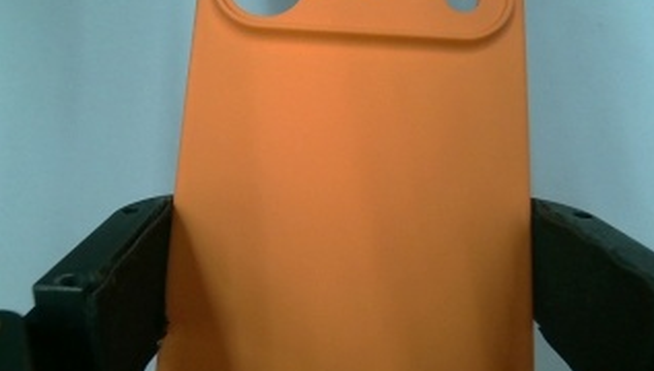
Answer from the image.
**does the camera sit more than 150 mm from the surface at (254, 347)
Return a boolean.**
False

**What distance is the surface at (599, 120) from the camera at (millimeters)? Tell me briefly.**
Roughly 179 mm from the viewpoint.

**Estimate how far the surface at (543, 233) lies from the surface at (438, 192) in the physical scene. Give it in millimeters. Tell me briefly.**
They're about 20 mm apart.

**Please tell me the depth of the surface at (438, 192) as seen from the camera. Give it in millimeters. Tell me briefly.**
Roughly 82 mm.

